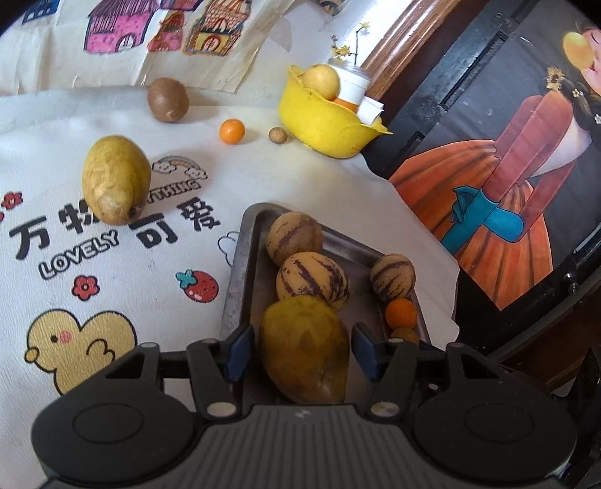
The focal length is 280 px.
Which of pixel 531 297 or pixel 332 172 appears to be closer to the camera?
pixel 332 172

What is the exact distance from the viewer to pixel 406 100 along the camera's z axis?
0.637m

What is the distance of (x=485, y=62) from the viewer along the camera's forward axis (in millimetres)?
478

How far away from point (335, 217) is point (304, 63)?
345 mm

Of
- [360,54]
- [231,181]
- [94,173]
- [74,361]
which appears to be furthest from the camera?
[360,54]

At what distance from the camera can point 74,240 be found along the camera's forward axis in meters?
0.143

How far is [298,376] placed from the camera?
4.77 inches

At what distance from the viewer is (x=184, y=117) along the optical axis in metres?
0.315

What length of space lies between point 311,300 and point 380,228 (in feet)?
0.948

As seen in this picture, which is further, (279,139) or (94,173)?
(279,139)

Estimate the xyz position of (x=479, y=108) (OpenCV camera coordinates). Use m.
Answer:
(0.475, -0.410, 0.554)

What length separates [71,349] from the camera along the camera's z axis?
4.21 inches

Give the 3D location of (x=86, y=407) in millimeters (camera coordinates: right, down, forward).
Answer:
(-55, 37, 48)

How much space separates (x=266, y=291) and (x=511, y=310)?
936mm

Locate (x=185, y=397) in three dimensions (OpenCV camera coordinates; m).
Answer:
(-0.064, 0.074, 0.129)

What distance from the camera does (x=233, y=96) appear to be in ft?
1.308

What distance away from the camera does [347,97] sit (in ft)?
1.281

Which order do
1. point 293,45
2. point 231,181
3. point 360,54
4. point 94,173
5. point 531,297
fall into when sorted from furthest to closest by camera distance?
point 531,297, point 360,54, point 293,45, point 231,181, point 94,173

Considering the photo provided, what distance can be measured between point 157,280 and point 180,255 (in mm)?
29

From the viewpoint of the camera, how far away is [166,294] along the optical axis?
165 mm

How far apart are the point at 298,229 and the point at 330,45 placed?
1.525 feet

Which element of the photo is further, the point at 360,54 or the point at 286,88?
the point at 360,54

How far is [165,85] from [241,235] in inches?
8.76
